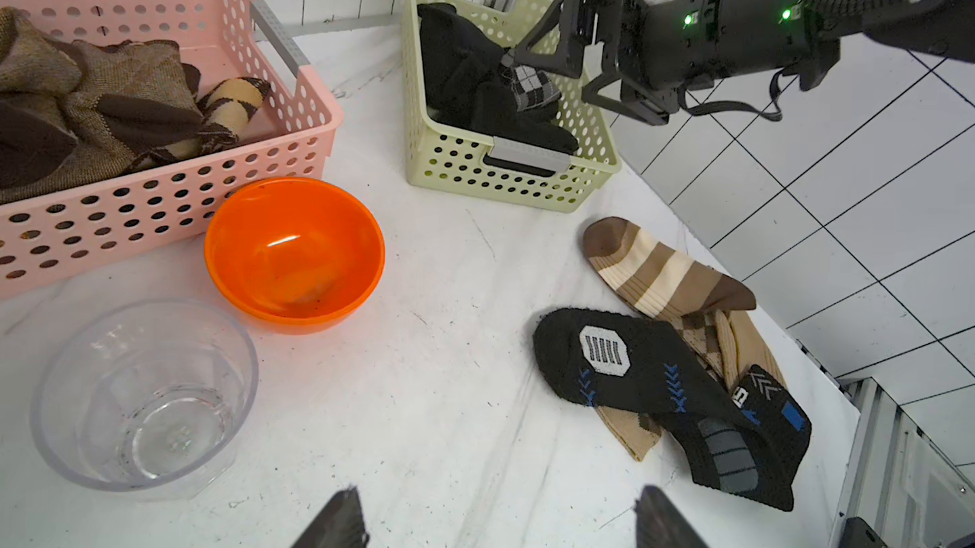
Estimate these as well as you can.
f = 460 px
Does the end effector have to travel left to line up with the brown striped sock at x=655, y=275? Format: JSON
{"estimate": false}
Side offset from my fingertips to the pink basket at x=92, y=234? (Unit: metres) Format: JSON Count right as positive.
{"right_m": -0.237}
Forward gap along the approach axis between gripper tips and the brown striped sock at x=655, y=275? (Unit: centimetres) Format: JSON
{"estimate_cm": 34.9}
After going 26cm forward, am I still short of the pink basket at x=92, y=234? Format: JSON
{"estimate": false}
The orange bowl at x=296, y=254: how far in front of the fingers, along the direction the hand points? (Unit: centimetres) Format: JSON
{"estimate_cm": 24.2}
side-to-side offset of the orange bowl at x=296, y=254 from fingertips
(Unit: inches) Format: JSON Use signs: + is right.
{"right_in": -5.5}
